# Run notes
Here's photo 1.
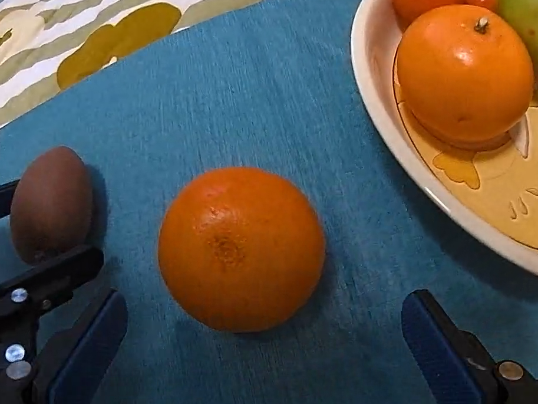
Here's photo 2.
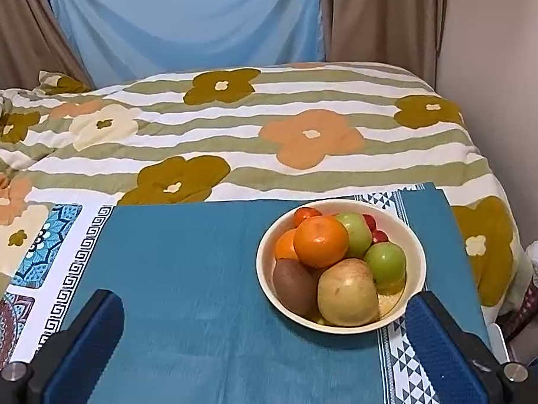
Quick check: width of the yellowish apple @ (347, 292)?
5.9 cm
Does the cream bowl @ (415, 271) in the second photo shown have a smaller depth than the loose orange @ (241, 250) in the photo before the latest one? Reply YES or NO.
NO
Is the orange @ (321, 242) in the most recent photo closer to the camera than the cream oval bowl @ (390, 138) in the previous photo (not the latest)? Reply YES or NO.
NO
